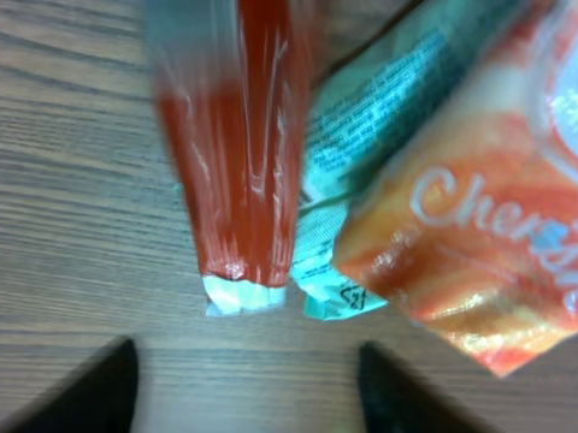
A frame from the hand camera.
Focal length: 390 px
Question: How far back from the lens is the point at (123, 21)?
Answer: 0.101 m

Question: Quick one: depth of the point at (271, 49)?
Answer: 0.094 m

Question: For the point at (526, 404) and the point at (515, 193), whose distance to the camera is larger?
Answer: The point at (526, 404)

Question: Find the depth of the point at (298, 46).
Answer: 0.102 m

